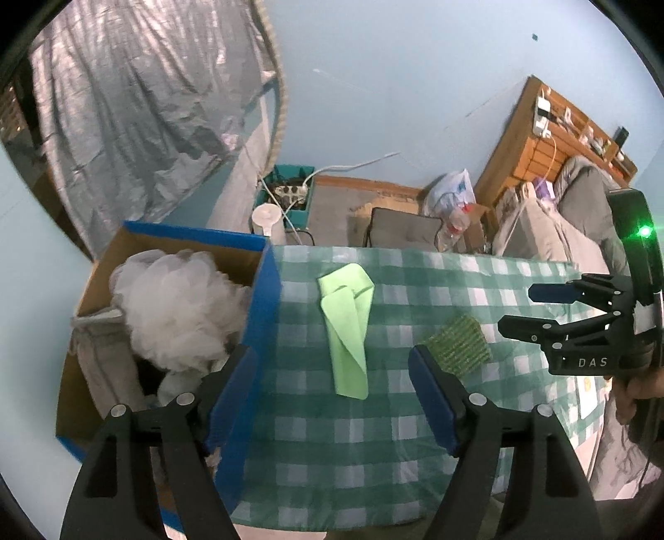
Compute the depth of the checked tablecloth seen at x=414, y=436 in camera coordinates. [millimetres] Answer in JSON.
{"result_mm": 255}

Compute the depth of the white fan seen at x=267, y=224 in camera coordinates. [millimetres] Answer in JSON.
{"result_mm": 955}

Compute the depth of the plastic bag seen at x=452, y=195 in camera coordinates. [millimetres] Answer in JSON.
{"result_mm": 1126}

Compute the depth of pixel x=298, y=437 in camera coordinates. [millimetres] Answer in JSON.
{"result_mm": 251}

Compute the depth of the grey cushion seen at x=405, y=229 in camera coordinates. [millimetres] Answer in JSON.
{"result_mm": 956}

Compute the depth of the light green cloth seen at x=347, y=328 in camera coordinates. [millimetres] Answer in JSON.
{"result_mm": 298}

